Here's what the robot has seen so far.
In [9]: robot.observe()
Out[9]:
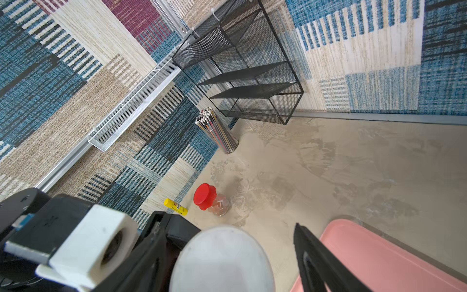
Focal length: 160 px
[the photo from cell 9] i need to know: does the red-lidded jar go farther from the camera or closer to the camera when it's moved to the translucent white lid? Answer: closer
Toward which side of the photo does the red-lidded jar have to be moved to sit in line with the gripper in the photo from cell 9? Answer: right
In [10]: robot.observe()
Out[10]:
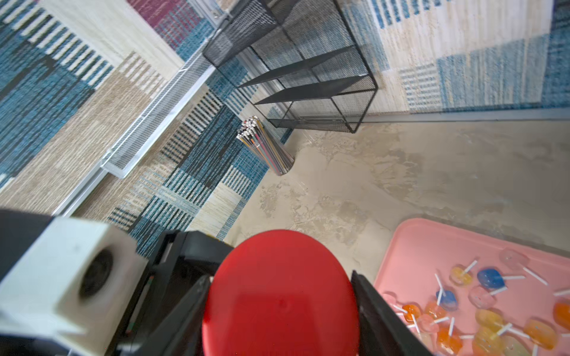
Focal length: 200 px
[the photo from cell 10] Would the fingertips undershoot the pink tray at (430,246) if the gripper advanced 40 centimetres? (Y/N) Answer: N
